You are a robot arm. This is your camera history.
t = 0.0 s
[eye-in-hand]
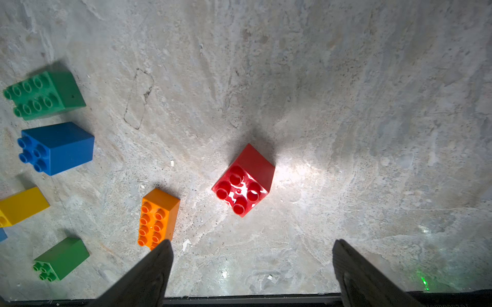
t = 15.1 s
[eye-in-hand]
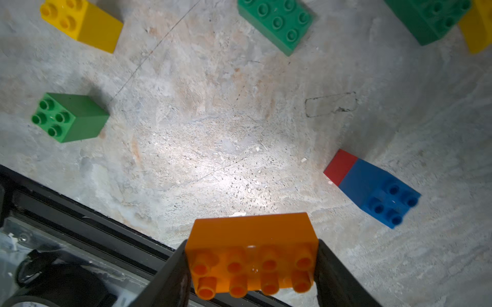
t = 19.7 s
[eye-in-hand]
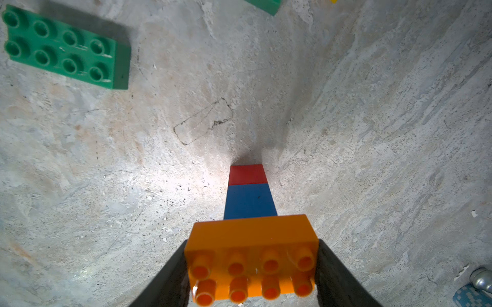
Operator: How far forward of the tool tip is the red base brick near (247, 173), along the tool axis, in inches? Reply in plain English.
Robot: 2.6 inches forward.
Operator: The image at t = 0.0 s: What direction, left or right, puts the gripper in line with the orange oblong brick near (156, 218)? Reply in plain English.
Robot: From what I can see, left.
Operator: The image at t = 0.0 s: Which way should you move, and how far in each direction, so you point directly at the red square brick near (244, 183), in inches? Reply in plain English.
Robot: Slide 0.2 inches to the left and 0.4 inches up.
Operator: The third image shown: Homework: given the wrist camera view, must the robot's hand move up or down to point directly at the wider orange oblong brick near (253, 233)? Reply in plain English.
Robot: Head up to aim at the wider orange oblong brick near (253, 233).
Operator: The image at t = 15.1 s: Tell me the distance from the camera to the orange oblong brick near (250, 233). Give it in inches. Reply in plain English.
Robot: That's 3.4 inches.
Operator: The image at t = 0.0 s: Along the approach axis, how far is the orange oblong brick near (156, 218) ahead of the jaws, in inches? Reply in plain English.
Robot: Around 2.8 inches to go.
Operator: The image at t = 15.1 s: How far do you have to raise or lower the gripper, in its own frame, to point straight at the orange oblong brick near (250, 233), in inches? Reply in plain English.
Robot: About 0.6 inches up.
